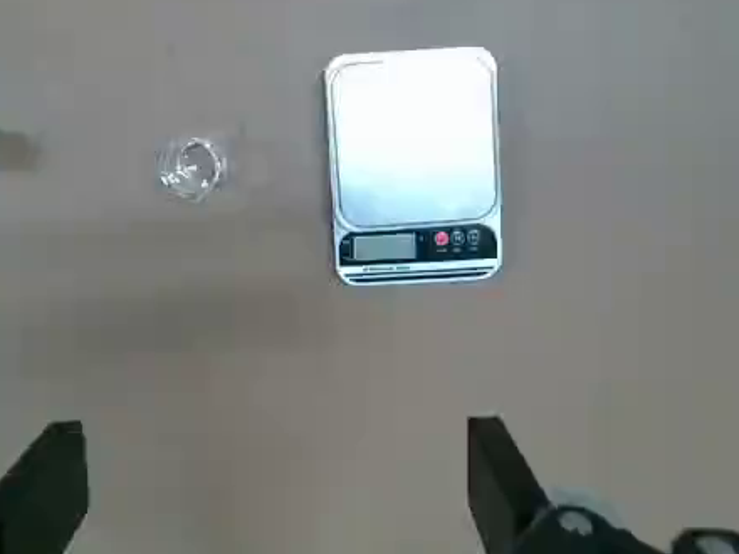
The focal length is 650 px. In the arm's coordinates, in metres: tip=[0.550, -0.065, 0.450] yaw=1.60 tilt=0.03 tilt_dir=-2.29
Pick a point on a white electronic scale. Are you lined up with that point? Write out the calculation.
White electronic scale: at (415, 167)
Spot straight below the gripper: (322, 208)
Gap right in the picture ≈ 0.081 m
Gap up in the picture ≈ 0.039 m
Picture right, in the arm's axes = (cos(yaw), sin(yaw)) = (cos(1.60), sin(1.60)) = (-0.029, 1.000)
Picture up, in the arm's axes = (-sin(yaw), cos(yaw)) = (-1.000, -0.029)
Move = gap right * picture right + gap up * picture up = 0.081 * (-0.029, 1.000) + 0.039 * (-1.000, -0.029) = (-0.041, 0.080) m
New position = tip + move = (0.550, -0.065) + (-0.041, 0.080) = (0.509, 0.015) m
Distance to move = sqrt((-0.041)^2 + 0.080^2) = 0.090 m
Lined up (within 0.02 m)? 0.090 >= 0.02, so no
